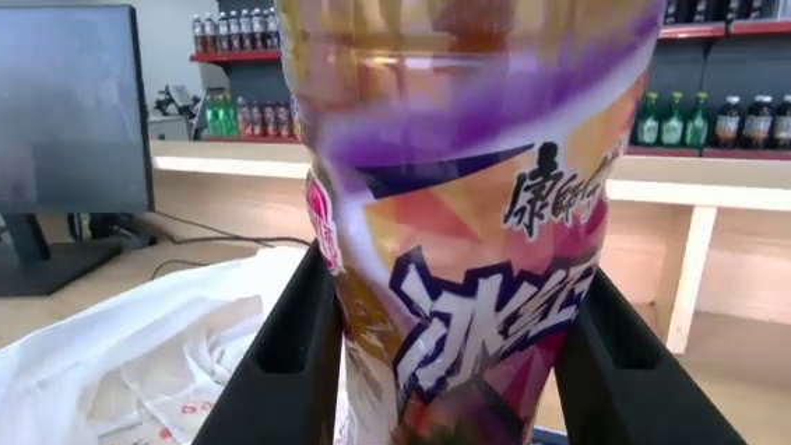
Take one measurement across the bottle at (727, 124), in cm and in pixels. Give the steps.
Physical size: about 19.2 cm
Edge pixels: (723, 148), (733, 95)
Apparent size = sqrt((733 - 723)^2 + (148 - 95)^2) = 54 px
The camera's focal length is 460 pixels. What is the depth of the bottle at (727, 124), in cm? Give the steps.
Depth = focal length * physical size / apparent size = 460 * 19.2 / 54 = 163.6 cm
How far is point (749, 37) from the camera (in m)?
1.639
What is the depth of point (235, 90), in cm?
243.1
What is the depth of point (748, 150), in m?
1.639
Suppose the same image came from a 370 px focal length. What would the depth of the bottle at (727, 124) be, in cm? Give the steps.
Depth = focal length * physical size / apparent size = 370 * 19.2 / 54 = 131.6 cm
